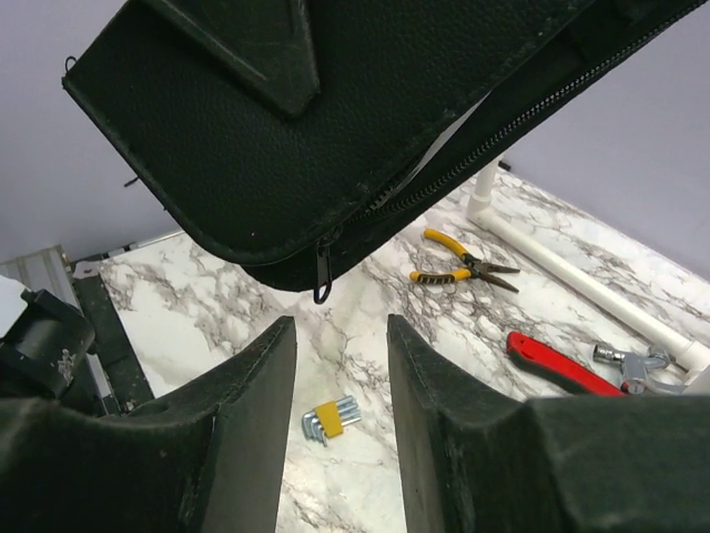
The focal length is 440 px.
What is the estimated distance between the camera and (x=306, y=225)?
0.131 m

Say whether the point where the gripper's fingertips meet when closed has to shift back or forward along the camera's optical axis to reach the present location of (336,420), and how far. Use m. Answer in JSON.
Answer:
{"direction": "forward", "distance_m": 0.284}

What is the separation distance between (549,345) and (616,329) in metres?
0.102

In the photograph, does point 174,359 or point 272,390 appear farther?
point 174,359

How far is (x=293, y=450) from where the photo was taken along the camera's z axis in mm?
415

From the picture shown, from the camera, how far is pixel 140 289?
56.0 cm

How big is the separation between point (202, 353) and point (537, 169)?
2.162 ft

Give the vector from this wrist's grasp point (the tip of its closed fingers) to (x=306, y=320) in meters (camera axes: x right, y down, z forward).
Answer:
(-0.057, 0.043, 0.387)

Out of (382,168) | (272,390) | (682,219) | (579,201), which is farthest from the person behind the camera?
(579,201)

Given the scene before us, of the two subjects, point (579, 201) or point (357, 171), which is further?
point (579, 201)

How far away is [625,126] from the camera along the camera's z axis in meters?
0.656

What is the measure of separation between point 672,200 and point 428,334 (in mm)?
438

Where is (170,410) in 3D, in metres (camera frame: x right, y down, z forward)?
(-0.032, 0.024, 0.073)

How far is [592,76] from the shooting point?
0.126 metres

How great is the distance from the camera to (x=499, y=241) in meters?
0.675

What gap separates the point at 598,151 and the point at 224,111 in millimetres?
733

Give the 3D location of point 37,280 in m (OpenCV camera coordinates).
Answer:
(-0.415, 0.015, 0.557)

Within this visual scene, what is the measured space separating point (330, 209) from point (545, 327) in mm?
494

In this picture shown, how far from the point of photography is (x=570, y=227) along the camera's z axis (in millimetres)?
716

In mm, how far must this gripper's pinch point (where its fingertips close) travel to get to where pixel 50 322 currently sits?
307

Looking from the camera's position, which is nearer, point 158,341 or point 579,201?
point 158,341

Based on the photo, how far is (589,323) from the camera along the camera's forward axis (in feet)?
1.827

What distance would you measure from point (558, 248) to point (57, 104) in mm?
707

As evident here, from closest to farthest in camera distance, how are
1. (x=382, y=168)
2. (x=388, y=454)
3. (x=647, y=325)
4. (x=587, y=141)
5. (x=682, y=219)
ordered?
(x=382, y=168), (x=388, y=454), (x=647, y=325), (x=682, y=219), (x=587, y=141)

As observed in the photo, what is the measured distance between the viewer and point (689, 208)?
2.059ft

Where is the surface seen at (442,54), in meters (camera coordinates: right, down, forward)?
(0.022, -0.056, 0.113)

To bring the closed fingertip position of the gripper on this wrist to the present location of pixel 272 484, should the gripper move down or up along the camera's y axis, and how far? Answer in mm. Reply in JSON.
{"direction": "down", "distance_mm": 32}
